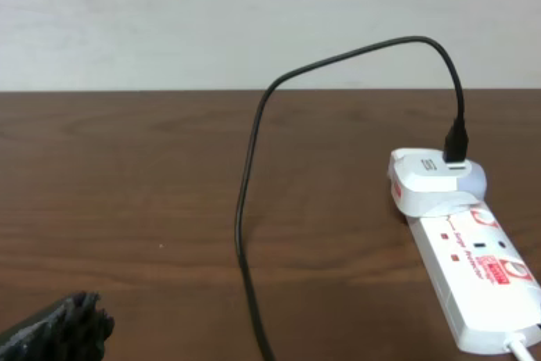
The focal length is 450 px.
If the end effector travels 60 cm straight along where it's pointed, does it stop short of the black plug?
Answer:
No
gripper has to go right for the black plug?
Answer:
Yes
